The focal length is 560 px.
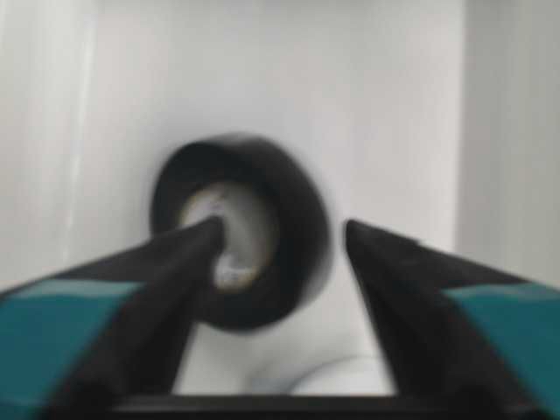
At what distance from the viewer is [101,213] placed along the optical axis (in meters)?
0.229

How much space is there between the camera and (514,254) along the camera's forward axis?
197 millimetres

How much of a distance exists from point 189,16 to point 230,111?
45 millimetres

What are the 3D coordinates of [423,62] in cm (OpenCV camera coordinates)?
(5.9, -5.5, 21.4)

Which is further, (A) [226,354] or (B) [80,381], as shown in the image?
(A) [226,354]

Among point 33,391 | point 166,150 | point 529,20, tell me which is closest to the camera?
point 33,391

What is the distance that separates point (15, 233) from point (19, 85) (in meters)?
0.061

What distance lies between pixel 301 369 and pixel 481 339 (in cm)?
12.1

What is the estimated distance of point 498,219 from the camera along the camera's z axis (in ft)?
0.668

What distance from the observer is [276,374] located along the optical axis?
212mm

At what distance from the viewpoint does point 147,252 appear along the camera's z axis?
0.427ft

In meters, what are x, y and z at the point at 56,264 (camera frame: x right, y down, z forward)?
(-0.088, 0.024, 0.229)

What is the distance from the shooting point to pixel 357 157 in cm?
21.5

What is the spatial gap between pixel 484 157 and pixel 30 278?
165 mm

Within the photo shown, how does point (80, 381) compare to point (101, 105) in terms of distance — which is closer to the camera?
point (80, 381)

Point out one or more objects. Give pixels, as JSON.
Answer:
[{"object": "black tape", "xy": [294, 262]}]

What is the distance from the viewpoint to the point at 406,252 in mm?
132

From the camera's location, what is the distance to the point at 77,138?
0.766 feet
